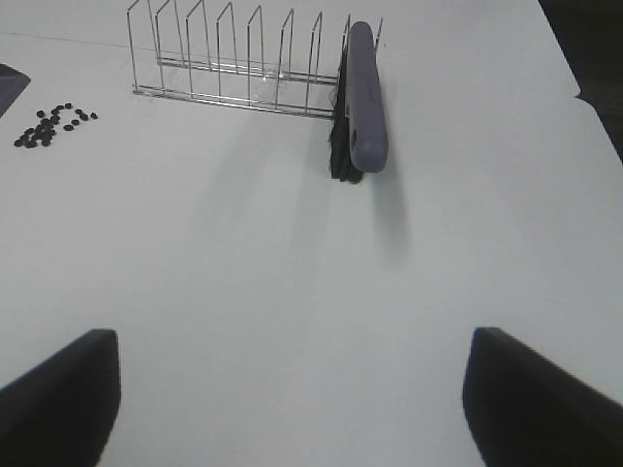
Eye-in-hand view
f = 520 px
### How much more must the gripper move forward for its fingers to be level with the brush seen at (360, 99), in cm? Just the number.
33.7

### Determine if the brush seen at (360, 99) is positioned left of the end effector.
no

